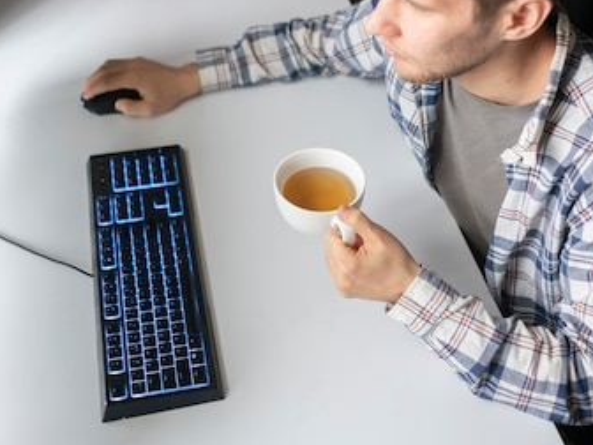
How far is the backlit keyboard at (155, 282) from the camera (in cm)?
93.2
